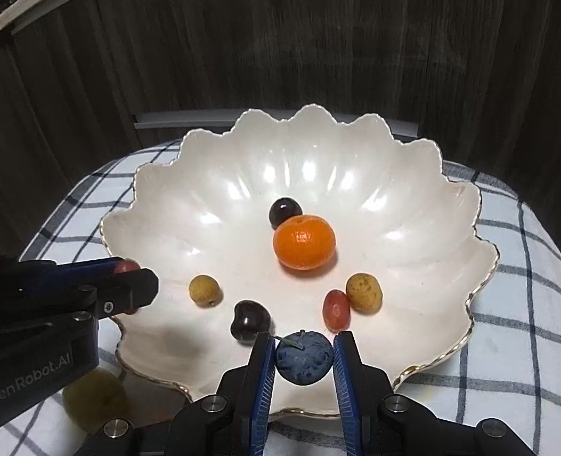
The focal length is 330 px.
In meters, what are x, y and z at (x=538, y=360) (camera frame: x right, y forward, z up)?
(0.191, 0.173, -0.095)

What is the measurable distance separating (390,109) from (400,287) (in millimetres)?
370

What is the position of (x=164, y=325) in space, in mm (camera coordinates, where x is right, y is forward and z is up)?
(-84, 219, -68)

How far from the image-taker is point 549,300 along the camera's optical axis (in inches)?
8.09

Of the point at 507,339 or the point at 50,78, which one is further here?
the point at 50,78

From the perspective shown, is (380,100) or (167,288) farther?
(380,100)

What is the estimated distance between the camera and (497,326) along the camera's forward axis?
20.2 centimetres

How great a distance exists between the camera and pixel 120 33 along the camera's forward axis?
0.501 m

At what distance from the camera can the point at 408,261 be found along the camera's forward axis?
0.246 metres

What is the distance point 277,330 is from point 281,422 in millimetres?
65

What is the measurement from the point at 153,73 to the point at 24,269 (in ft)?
1.831

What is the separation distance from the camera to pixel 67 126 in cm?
71.9

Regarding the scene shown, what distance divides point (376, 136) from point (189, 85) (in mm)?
423

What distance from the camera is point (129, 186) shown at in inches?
14.58

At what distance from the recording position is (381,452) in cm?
6.0

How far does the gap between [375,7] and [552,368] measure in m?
0.481

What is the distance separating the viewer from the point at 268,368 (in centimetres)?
9.7

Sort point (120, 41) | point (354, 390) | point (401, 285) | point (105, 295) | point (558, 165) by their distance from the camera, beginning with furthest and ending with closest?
1. point (120, 41)
2. point (558, 165)
3. point (401, 285)
4. point (105, 295)
5. point (354, 390)

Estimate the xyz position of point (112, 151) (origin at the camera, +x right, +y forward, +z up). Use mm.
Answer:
(-430, 749, 200)

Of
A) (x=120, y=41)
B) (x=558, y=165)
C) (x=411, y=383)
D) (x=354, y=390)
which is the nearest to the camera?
(x=354, y=390)

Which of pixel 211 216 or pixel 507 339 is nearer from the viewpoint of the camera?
pixel 507 339

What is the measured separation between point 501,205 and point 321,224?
205mm

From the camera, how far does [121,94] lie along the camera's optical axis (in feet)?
2.013
